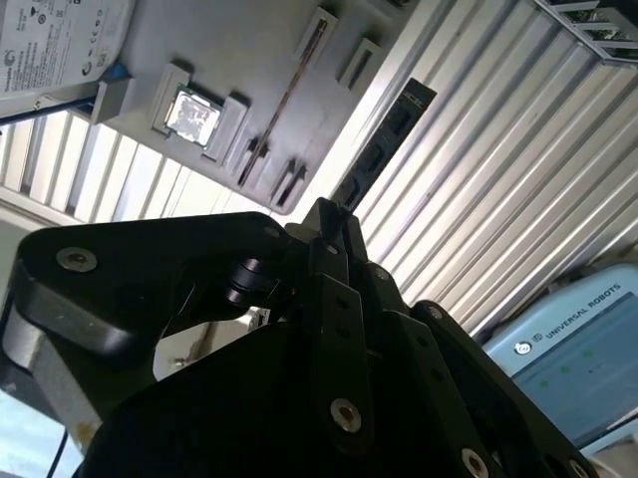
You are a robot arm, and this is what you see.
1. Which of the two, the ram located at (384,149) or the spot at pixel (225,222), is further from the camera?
ram located at (384,149)
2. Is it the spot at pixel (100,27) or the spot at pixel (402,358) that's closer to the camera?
spot at pixel (402,358)
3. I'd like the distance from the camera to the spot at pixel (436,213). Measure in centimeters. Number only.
36
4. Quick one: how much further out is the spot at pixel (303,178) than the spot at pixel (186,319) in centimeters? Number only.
22
